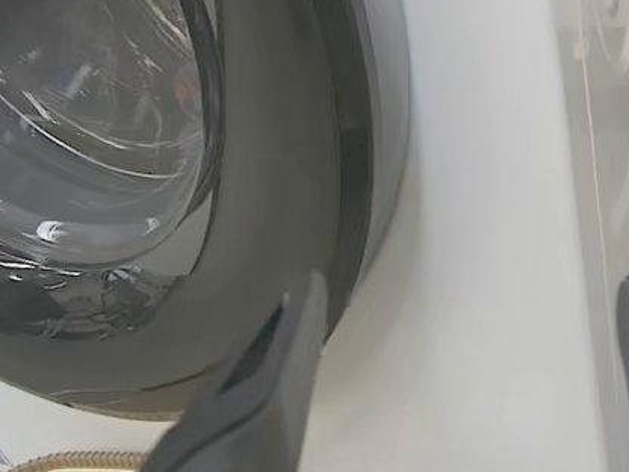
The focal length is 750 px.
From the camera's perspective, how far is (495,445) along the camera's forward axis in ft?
1.386

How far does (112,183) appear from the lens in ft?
1.554

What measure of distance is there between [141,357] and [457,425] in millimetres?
181

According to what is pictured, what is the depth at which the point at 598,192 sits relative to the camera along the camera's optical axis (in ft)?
1.088

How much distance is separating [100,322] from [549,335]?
0.252m

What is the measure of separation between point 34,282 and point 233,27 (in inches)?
10.37

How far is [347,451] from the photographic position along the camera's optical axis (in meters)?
0.482

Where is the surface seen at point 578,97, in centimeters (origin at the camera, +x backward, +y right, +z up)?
(-29.8, 11.2, 5.8)

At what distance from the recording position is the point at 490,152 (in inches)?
12.33

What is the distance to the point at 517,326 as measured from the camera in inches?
14.31

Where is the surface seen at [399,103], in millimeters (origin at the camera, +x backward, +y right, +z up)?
(-303, 36, 54)

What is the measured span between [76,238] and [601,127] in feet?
1.034

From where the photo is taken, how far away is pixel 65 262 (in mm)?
471

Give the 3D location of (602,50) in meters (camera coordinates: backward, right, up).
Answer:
(-0.344, 0.143, 0.091)

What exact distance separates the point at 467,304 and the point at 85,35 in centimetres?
25.6

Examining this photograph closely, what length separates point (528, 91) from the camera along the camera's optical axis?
289 millimetres

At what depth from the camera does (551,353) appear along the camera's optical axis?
36.3 cm
